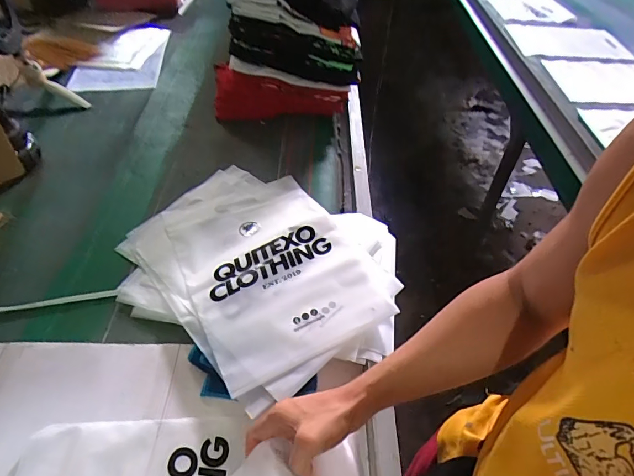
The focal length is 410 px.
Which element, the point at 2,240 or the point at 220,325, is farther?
the point at 2,240

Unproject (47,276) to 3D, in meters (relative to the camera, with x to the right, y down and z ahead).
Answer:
(-0.413, 0.059, 0.645)

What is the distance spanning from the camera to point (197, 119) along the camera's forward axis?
890mm

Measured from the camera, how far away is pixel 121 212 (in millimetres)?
743

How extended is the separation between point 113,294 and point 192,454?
268mm

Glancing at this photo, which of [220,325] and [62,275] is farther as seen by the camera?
[62,275]

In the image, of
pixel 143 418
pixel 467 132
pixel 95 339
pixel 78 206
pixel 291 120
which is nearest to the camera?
pixel 143 418

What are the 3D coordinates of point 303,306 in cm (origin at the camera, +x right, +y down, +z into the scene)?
(-1.8, 9.6, 57.8)

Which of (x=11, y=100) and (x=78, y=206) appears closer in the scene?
(x=78, y=206)

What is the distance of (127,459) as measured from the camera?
1.571 feet

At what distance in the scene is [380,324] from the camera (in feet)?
1.89

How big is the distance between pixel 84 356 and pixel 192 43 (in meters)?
0.88

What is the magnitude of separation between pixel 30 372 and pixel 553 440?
0.60 m

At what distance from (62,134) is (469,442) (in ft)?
3.01

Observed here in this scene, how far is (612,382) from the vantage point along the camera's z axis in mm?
233

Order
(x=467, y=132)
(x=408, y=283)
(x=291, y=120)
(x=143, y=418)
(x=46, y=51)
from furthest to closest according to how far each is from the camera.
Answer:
(x=467, y=132), (x=408, y=283), (x=46, y=51), (x=291, y=120), (x=143, y=418)

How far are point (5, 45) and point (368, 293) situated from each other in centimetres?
90.4

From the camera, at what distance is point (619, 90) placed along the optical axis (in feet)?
3.96

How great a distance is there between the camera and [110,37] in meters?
1.17

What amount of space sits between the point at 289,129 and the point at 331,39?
21.2 centimetres

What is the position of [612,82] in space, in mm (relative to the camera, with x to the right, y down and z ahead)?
(897, -472, 1190)

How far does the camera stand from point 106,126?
0.89 meters

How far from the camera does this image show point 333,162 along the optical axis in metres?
0.85
